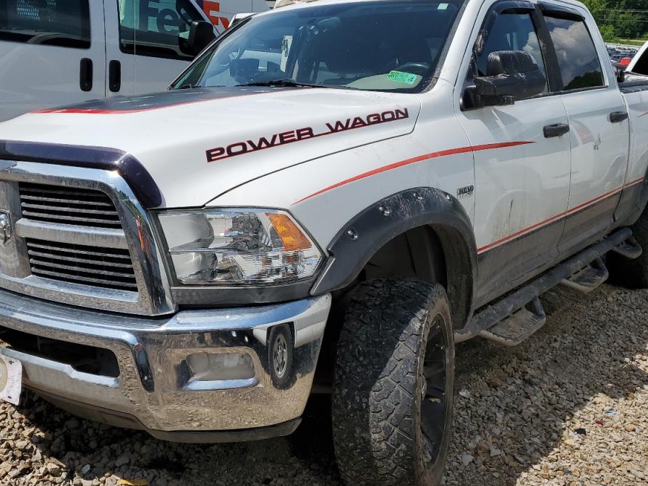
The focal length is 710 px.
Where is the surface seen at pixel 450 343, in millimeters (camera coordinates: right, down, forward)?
(467, 373, 2648)

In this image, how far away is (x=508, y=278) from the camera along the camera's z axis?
3.32 m

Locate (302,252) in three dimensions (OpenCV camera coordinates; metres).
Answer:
(-0.06, 0.03, 2.07)

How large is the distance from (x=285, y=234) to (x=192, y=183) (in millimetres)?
309

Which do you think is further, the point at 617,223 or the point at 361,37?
the point at 617,223

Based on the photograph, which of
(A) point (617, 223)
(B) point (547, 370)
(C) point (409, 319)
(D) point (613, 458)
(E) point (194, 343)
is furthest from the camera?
(A) point (617, 223)

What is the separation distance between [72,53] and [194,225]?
3.63 metres

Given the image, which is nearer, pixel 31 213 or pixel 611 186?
pixel 31 213

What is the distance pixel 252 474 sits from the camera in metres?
2.64

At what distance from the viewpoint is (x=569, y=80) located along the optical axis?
12.9 feet

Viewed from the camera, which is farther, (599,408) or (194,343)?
(599,408)

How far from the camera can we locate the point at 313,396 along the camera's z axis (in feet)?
10.2

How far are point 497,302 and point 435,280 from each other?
77 cm

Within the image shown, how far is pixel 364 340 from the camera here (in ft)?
7.61

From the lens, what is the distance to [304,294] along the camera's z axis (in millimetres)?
2068

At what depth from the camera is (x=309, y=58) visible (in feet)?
10.9

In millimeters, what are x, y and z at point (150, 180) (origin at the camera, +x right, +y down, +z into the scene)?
(-494, -178, 1984)

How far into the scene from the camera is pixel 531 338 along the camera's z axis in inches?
164

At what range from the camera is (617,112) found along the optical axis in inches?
165

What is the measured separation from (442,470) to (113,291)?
1335 millimetres

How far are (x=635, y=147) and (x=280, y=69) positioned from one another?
2424mm

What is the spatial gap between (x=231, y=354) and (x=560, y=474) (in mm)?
1567

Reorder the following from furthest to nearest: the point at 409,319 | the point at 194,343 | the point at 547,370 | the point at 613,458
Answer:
the point at 547,370 > the point at 613,458 > the point at 409,319 > the point at 194,343
